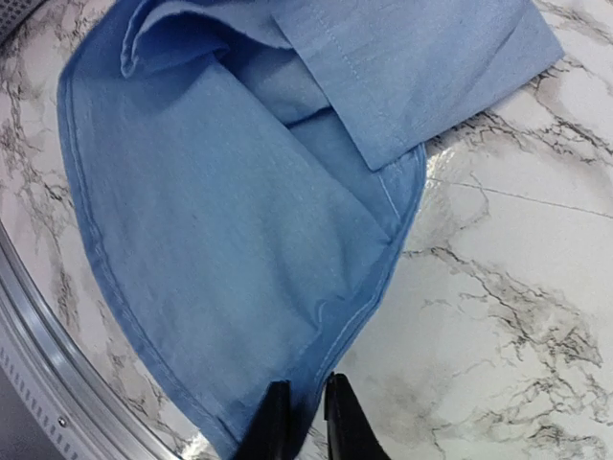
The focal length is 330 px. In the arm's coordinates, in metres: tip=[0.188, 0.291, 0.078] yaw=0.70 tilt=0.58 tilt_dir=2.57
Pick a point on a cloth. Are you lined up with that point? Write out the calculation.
Cloth: pixel (243, 136)
Going straight down, the gripper lands at: (326, 342)
Gap right in the picture ~ -0.036 m
Gap up in the picture ~ 0.103 m
Picture right, in the arm's axes = (cos(yaw), sin(yaw)) = (cos(0.70), sin(0.70)) = (0.765, 0.644)
Picture up, in the arm's axes = (-sin(yaw), cos(yaw)) = (-0.644, 0.765)
Move = gap right * picture right + gap up * picture up = -0.036 * (0.765, 0.644) + 0.103 * (-0.644, 0.765) = (-0.094, 0.056) m
New position = tip + move = (0.188, 0.291) + (-0.094, 0.056) = (0.094, 0.347) m
Length of the move = sqrt((-0.094)**2 + 0.056**2) = 0.109 m
Lined up (within 0.02 m)? 0.109 >= 0.02, so no
